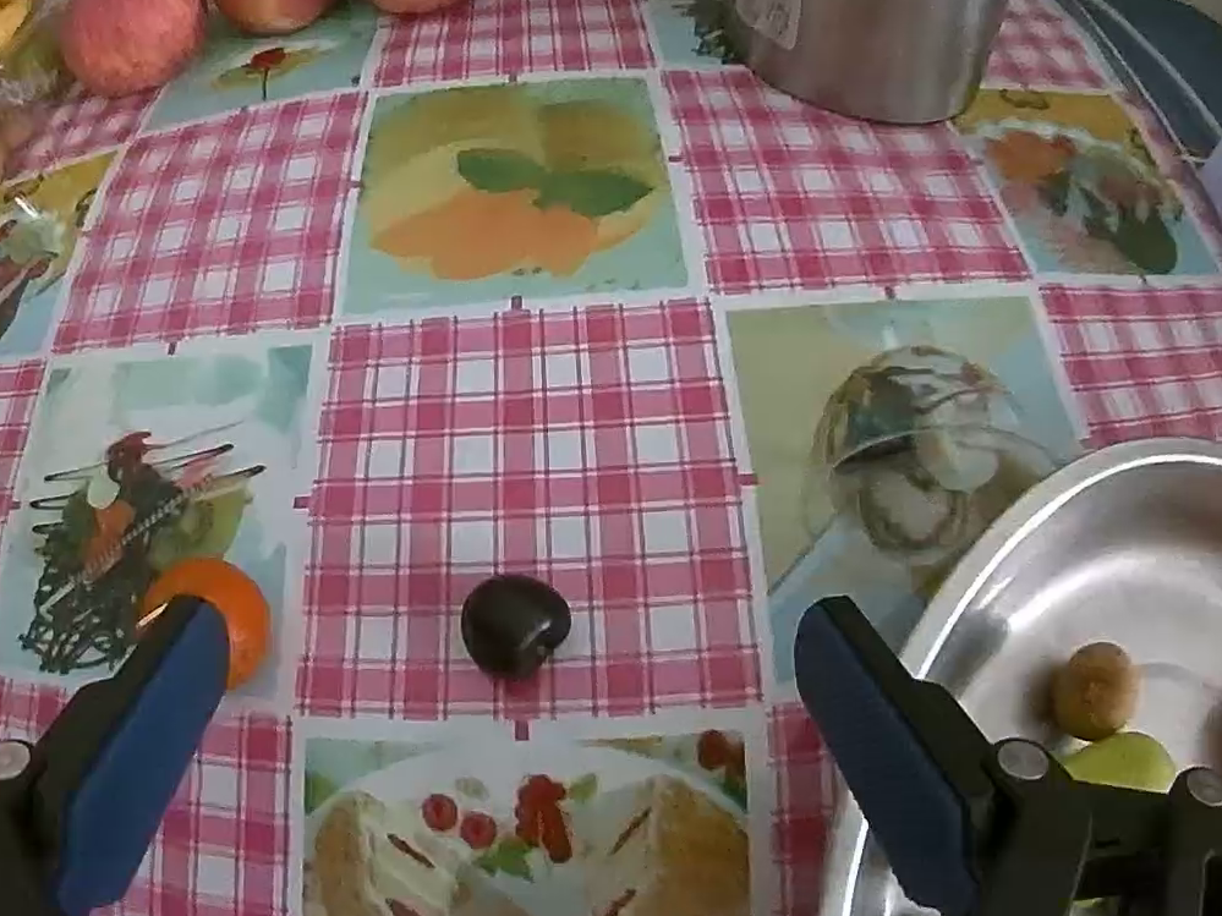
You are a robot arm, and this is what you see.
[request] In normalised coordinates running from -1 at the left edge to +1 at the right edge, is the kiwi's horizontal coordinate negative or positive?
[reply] Positive
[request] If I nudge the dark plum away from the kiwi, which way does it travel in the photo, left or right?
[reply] Left
